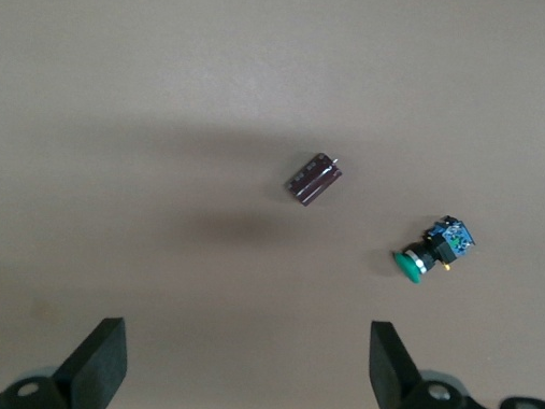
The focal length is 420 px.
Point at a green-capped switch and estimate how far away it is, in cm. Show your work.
Position in the image: (434, 251)
Edge pixels: (404, 273), (466, 227)
Size in the image = sqrt((466 - 404)**2 + (273 - 227)**2) = 77 px
True size ~ 8.1 cm
Distance = focal length * true size / size in the image = 420 * 8.1 / 77 = 44.2 cm
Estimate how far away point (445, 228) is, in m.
0.442
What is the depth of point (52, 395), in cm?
10.6
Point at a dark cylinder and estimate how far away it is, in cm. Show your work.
Position in the image: (314, 179)
Edge pixels: (294, 196), (334, 159)
Size in the image = sqrt((334 - 294)**2 + (196 - 159)**2) = 54 px
True size ~ 5.5 cm
Distance = focal length * true size / size in the image = 420 * 5.5 / 54 = 42.8 cm
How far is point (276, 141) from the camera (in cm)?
43.3
